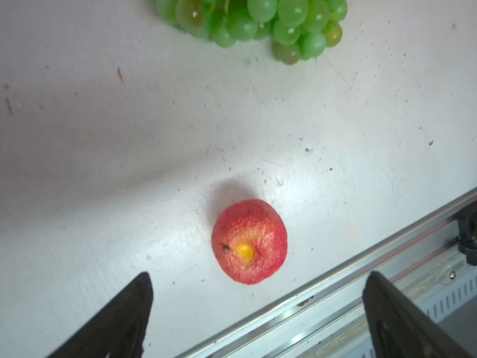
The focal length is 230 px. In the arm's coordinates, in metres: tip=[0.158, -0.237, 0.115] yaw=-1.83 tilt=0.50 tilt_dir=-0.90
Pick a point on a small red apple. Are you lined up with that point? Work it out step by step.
Small red apple: pixel (248, 231)
Where the gripper would land: (220, 224)
Gap right in the image: about 0.017 m
Gap up in the image: about -0.002 m
Image right, in the arm's axes = (cos(yaw), sin(yaw)) = (cos(-1.83), sin(-1.83)) = (-0.256, -0.967)
Image up, in the arm's axes = (-sin(yaw), cos(yaw)) = (0.967, -0.256)
Move = gap right * image right + gap up * image up = 0.017 * (-0.256, -0.967) + (-0.002) * (0.967, -0.256) = (-0.006, -0.016) m
Target = tip + move = (0.158, -0.237) + (-0.006, -0.016) = (0.152, -0.253) m
Length of the move = sqrt((-0.006)^2 + (-0.016)^2) = 0.017 m
Lined up (within 0.02 m)? 0.017 < 0.02, so yes
